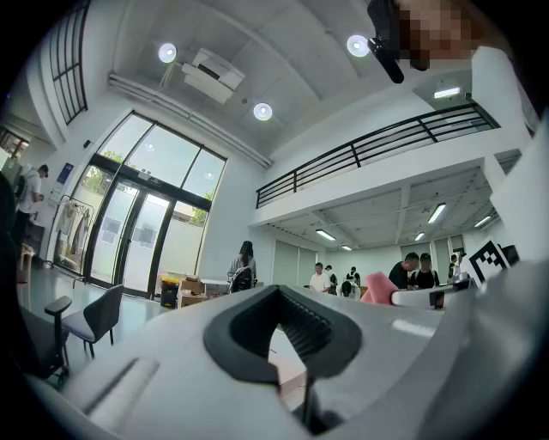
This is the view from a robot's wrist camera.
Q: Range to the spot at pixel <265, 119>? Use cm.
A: About 294.2 cm from the camera.
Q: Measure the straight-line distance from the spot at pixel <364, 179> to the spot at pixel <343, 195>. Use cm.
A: Looks like 45.4 cm.
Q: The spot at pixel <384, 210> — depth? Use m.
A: The spot at pixel <384, 210> sits about 2.617 m away.
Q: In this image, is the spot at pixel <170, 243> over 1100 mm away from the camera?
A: Yes.
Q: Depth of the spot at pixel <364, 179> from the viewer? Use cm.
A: Roughly 183.9 cm.
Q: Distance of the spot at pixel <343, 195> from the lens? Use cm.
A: The camera is 204.1 cm from the spot at pixel <343, 195>.
